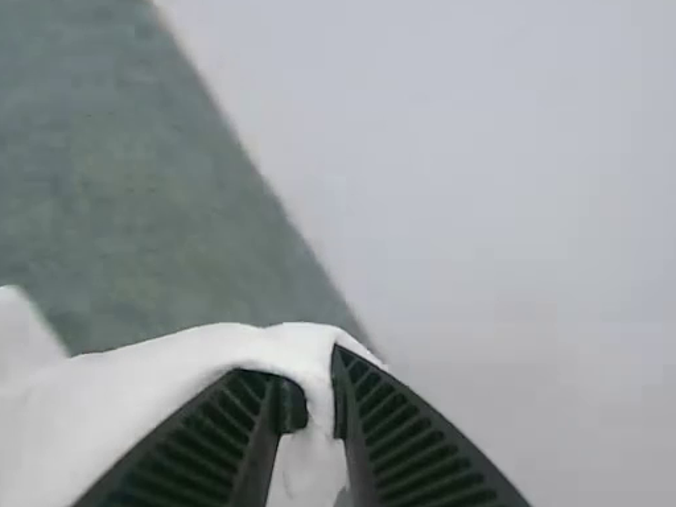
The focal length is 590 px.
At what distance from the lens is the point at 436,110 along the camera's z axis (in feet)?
1.447

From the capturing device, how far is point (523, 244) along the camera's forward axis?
43.5cm

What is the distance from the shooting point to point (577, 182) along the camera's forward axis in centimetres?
40.1

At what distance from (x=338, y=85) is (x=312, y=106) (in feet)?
0.109

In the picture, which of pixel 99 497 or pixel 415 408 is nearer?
pixel 99 497

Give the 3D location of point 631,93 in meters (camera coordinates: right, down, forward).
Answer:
(0.184, -0.101, 0.370)

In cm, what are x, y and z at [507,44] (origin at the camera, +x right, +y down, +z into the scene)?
(11.5, -14.2, 40.2)

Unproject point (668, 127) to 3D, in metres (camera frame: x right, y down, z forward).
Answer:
(0.205, -0.078, 0.364)

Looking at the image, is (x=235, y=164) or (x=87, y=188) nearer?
(x=87, y=188)

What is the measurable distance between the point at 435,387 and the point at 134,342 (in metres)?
0.263

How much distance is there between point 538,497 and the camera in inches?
19.54

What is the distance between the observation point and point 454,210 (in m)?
0.458

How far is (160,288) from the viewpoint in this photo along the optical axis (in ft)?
1.412

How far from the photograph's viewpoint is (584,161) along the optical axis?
0.396 meters

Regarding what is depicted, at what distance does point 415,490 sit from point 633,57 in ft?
1.178

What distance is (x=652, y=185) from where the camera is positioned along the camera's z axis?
14.83 inches

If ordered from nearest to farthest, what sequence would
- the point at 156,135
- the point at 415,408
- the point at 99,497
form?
the point at 99,497
the point at 415,408
the point at 156,135

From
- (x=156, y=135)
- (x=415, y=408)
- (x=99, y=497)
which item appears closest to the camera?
(x=99, y=497)

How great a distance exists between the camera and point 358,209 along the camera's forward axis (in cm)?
51.0

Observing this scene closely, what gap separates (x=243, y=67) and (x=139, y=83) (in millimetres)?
89

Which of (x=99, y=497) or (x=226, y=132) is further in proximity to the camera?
(x=226, y=132)

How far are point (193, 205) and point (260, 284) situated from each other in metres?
0.083

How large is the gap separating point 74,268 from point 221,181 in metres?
0.149
